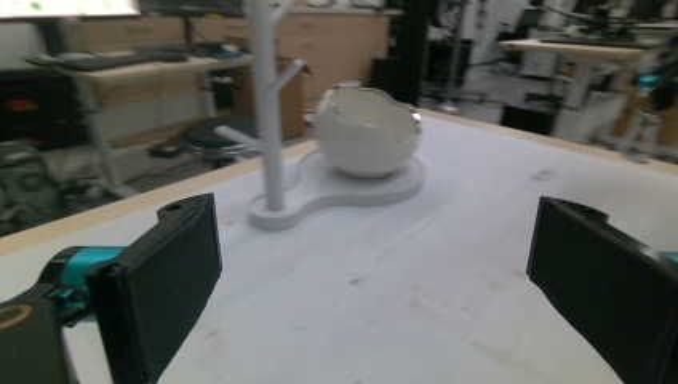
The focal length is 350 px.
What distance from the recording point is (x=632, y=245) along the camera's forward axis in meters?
0.065

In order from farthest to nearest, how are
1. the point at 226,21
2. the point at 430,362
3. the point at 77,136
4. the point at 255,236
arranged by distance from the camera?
the point at 77,136 > the point at 226,21 > the point at 255,236 > the point at 430,362

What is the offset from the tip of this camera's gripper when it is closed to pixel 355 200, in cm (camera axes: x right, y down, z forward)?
(1.0, 0.5, 28.4)

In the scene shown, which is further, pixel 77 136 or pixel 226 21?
pixel 77 136

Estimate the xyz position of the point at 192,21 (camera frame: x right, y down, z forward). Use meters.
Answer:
(-0.741, -0.864, 1.759)

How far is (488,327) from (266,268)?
0.181 metres

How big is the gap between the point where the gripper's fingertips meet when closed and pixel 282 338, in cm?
16.4

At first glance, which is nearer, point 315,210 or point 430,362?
point 430,362

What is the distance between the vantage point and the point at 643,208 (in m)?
0.409

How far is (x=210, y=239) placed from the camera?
0.276ft

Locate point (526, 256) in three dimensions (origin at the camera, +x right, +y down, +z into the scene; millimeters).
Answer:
(177, 62, 321)

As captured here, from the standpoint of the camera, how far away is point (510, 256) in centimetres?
32.1

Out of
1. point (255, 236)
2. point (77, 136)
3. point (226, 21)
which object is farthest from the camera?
point (77, 136)

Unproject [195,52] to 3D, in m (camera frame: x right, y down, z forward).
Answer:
(-0.617, -0.604, 1.501)

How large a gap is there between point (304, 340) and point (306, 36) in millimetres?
2954

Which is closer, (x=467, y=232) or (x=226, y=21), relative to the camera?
(x=467, y=232)

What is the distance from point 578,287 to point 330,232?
0.281m

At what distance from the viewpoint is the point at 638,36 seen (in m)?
1.847

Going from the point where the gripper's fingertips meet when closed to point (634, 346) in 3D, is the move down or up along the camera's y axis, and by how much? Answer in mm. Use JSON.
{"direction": "down", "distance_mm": 22}

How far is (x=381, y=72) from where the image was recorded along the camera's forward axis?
325.4 cm

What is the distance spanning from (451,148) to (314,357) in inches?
17.24

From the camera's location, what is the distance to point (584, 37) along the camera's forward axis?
2.004m

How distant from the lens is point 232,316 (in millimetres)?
254

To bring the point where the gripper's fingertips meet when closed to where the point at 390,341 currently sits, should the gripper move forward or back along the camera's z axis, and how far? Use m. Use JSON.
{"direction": "forward", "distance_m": 0.125}

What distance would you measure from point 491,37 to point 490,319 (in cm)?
522.6

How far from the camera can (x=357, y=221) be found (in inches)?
14.52

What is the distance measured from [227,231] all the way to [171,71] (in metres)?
1.173
